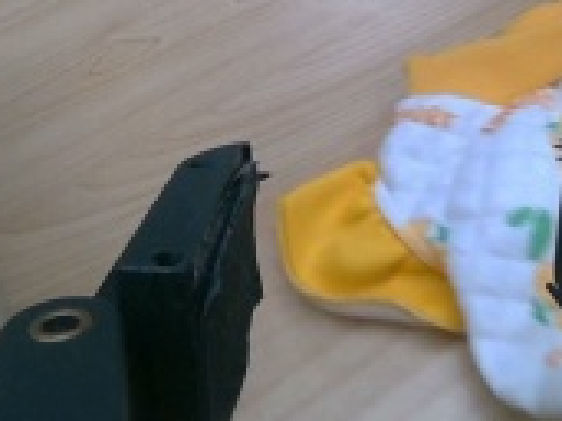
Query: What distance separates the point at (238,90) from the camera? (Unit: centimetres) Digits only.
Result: 27.0
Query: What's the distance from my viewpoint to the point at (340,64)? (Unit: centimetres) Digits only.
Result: 27.0
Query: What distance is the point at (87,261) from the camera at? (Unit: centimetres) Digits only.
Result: 23.8
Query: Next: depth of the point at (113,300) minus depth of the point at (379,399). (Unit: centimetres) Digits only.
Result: -12.5
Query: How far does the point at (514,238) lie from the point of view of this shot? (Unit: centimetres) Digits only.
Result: 19.3
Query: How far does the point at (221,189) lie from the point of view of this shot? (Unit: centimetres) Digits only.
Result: 8.9
